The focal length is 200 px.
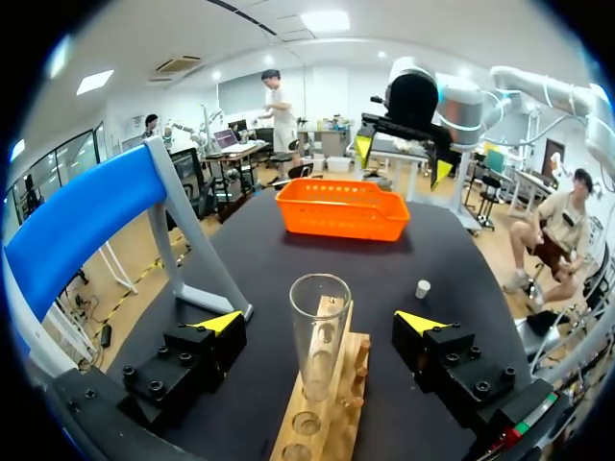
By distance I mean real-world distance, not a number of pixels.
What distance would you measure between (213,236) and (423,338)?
0.511 m

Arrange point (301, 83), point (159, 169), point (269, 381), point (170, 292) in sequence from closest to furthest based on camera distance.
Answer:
point (159, 169), point (269, 381), point (170, 292), point (301, 83)

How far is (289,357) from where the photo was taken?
0.770ft

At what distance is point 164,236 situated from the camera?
9.21 inches

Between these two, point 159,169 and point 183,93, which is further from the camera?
point 183,93

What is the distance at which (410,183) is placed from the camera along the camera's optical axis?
1.666 metres

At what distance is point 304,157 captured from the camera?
11.900ft

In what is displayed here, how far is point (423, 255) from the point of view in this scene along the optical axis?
0.399 m

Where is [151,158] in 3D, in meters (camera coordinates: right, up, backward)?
(-0.177, 0.087, -0.151)

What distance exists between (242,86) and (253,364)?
636.4 centimetres

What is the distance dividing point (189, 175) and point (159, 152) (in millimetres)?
1276

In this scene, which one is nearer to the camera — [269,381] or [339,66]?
[269,381]

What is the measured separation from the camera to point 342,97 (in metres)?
3.934

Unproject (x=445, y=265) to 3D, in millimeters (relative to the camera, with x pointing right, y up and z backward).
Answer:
(271, -54, -370)

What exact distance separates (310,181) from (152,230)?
0.411m

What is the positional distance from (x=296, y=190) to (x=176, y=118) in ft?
17.718

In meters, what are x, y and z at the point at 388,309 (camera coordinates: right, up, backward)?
(0.112, -0.110, -0.295)

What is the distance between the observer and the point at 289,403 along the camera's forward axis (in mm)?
122

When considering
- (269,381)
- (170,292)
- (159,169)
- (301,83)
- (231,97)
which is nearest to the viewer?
(159,169)

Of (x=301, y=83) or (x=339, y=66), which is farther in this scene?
(x=301, y=83)

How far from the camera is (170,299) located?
301 millimetres

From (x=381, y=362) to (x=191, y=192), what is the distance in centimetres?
152.5

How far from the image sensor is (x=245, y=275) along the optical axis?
1.195ft
